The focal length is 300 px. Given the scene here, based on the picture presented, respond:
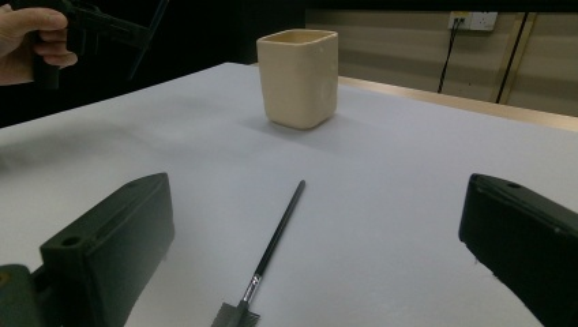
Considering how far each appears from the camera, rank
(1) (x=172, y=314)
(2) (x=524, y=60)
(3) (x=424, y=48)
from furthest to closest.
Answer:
1. (3) (x=424, y=48)
2. (2) (x=524, y=60)
3. (1) (x=172, y=314)

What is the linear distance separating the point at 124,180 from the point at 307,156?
0.202 m

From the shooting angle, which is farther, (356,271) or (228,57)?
(228,57)

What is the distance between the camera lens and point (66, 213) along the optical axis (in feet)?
0.916

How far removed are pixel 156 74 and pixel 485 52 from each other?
130.2cm

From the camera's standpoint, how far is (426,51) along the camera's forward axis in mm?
1385

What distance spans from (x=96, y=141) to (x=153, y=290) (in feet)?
0.953

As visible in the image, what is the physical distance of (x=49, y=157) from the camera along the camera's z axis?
37.4 centimetres

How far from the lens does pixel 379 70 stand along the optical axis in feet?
5.140

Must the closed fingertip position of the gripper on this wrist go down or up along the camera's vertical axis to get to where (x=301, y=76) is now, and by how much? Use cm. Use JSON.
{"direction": "up", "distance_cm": 10.9}

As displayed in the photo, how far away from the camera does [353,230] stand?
236mm

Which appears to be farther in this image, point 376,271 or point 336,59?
point 336,59

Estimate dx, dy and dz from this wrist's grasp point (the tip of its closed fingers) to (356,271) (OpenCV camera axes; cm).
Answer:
(3.8, 6.7, 9.2)

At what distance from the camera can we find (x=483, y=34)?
1222 mm

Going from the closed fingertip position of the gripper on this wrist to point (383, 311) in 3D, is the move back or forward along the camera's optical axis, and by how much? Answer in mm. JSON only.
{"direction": "forward", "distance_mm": 67}

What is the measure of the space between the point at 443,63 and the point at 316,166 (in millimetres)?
1336

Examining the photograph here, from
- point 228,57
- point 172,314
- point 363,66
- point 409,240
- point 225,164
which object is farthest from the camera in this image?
point 363,66

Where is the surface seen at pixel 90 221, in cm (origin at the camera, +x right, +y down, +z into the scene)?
(-4.0, 1.2, 6.0)

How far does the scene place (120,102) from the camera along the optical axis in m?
0.530

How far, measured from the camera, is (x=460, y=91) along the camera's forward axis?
1.375 meters

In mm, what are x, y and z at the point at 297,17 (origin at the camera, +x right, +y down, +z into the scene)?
(40, -605, 1215)

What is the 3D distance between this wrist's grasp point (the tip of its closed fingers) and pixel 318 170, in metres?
0.198

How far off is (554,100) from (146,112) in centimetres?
147.8

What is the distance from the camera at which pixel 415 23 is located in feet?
4.476

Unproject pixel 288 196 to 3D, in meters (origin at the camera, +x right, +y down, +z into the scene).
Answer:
(0.000, 0.031, 0.278)

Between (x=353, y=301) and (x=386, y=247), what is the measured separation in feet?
0.174

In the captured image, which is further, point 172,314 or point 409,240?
point 409,240
